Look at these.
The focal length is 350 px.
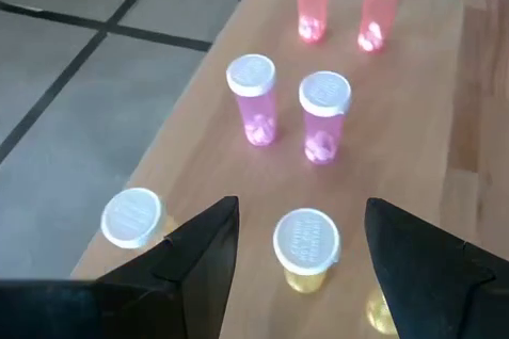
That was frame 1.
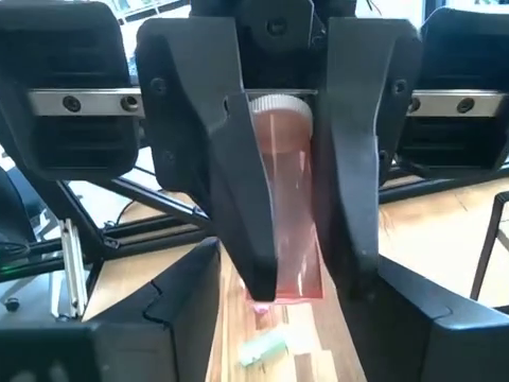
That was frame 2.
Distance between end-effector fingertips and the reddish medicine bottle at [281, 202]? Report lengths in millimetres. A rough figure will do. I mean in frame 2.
17 mm
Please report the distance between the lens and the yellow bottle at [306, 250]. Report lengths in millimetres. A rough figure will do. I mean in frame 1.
136 mm
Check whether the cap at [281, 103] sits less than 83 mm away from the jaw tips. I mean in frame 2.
Yes
